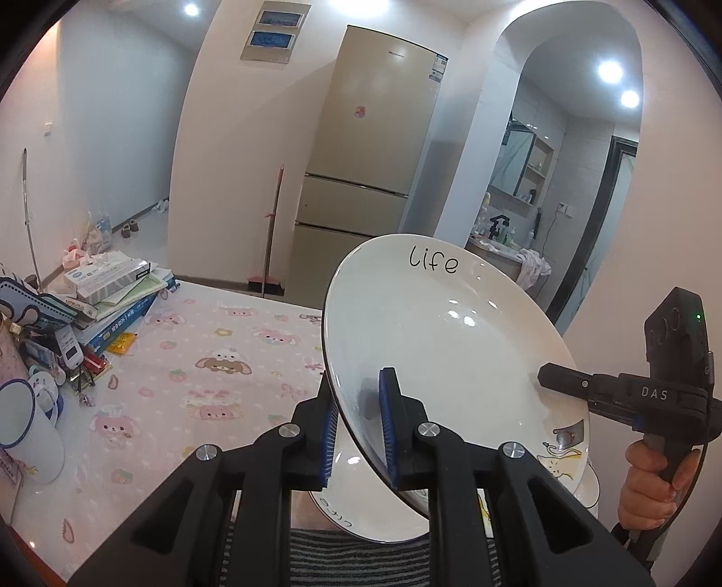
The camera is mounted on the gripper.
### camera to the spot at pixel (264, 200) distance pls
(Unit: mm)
1583 mm

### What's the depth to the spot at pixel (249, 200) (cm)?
155.8 cm

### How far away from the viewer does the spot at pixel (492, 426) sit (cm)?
14.3 cm

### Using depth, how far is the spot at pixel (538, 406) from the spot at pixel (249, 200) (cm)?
178.1 cm

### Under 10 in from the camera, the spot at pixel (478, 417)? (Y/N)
Y

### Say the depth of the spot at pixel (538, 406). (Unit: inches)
6.3 in

